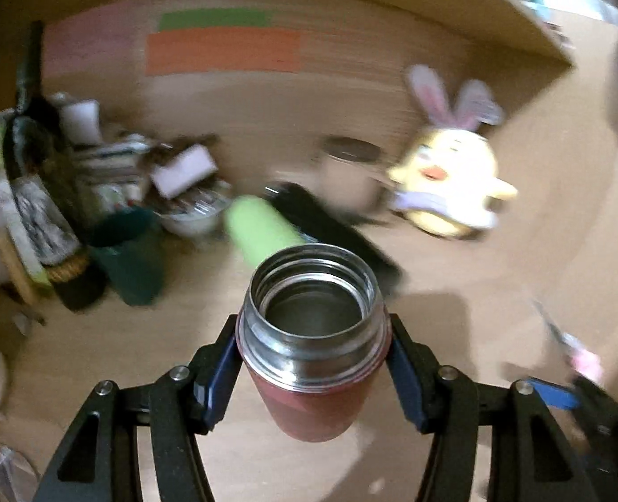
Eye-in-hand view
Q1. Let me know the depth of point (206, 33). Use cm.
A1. Close to 24.9 cm.

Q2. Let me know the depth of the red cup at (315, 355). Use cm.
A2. Close to 7.9 cm.

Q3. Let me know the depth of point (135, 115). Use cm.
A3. Close to 28.6 cm.

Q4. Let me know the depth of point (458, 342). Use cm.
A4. Close to 25.4 cm.

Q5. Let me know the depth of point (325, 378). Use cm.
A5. Close to 8.1 cm.

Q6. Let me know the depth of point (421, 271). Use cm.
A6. Close to 34.6 cm.

